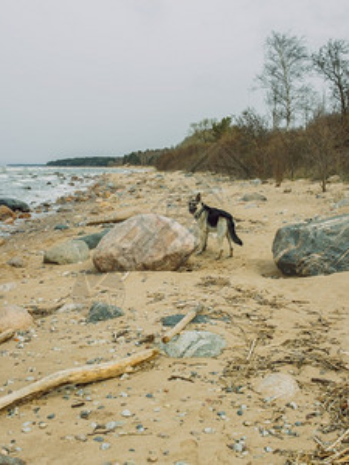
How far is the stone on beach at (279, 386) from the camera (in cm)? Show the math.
Endpoints: (253, 386), (299, 387)
Actual size ≈ 36.9 cm
Size in the image = sqrt((299 - 253)^2 + (387 - 386)^2) = 46 px
Focal length ≈ 380 px
Depth = focal length * actual size / size in the image = 380 * 36.9 / 46 = 304.8 cm
